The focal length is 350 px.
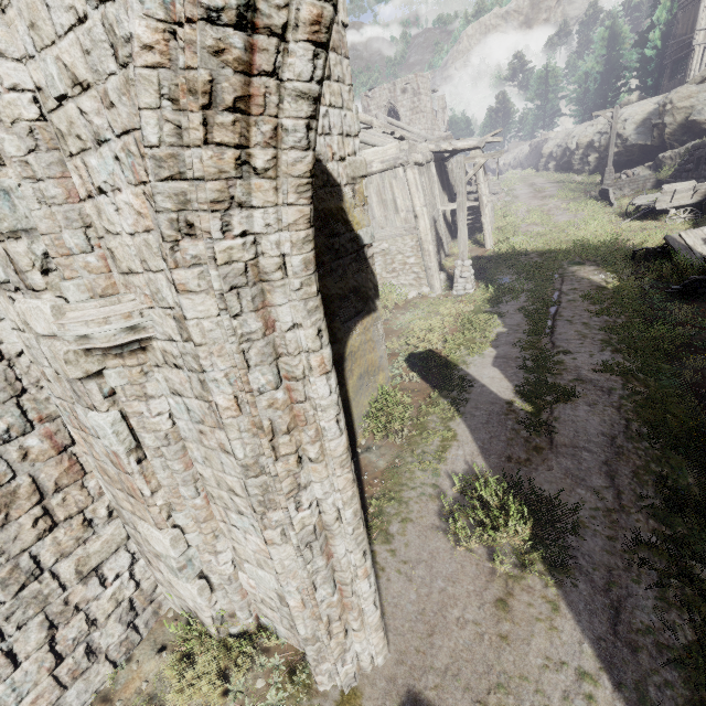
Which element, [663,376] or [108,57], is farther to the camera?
[663,376]

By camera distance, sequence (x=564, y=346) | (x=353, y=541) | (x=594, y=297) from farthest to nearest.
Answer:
(x=594, y=297) > (x=564, y=346) > (x=353, y=541)

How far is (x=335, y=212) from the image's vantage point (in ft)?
21.2

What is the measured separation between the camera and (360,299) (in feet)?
24.5

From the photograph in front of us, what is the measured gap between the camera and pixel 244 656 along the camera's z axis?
4867 mm

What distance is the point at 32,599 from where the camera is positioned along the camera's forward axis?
4145 mm

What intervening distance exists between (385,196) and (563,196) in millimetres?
16762

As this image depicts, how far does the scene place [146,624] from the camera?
5363 mm

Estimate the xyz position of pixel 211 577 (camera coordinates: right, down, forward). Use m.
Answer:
(-1.85, 2.93, 4.61)

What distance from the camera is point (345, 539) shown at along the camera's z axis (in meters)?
3.52

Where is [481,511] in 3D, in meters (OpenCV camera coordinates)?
(1.97, 2.43, 5.41)

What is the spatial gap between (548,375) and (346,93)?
7.40 m

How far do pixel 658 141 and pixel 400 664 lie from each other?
114 ft

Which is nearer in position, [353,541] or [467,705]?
[353,541]

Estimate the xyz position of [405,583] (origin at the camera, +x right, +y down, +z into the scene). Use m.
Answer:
(0.76, 3.33, 5.12)

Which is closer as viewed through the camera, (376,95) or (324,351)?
(324,351)

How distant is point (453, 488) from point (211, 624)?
13.9ft

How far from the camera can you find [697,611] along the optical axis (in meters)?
4.22

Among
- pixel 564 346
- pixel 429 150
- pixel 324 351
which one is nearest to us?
pixel 324 351

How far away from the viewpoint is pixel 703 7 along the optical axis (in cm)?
2559

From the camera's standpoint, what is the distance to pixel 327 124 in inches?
239

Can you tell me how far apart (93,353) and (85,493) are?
2424mm

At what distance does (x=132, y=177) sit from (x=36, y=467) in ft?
12.1
